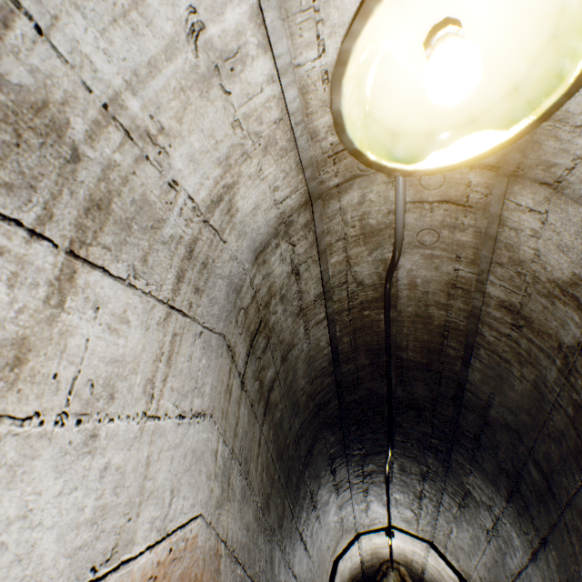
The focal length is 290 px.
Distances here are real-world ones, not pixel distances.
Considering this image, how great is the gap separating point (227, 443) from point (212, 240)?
0.90 metres

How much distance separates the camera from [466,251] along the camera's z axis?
1542mm

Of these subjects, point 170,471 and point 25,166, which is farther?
point 170,471

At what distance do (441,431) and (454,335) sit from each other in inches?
40.7

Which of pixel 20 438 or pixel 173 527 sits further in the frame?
pixel 173 527

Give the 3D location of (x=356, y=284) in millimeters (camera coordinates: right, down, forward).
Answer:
(405, -42, 1789)

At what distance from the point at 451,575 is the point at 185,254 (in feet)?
16.4

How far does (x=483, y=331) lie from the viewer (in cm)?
172

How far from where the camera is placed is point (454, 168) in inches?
30.1

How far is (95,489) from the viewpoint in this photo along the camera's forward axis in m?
0.67

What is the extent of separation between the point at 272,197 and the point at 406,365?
1.56 meters

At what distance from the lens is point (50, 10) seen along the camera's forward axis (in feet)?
1.68

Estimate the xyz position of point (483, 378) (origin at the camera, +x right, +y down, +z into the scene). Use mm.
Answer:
(1245, 568, 1884)

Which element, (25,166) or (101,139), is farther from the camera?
(101,139)

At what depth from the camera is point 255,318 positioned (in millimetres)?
1527

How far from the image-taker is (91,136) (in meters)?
0.63

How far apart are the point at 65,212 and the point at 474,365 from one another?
2182 millimetres

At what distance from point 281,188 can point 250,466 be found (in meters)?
1.42

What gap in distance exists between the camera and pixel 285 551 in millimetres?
2082

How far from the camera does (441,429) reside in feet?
7.75

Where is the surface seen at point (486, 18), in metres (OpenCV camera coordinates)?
(0.39, -0.54, 0.58)

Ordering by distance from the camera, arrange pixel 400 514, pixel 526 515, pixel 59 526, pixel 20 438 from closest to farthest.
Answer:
pixel 20 438
pixel 59 526
pixel 526 515
pixel 400 514

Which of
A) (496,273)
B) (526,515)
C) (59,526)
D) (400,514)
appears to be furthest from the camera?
(400,514)
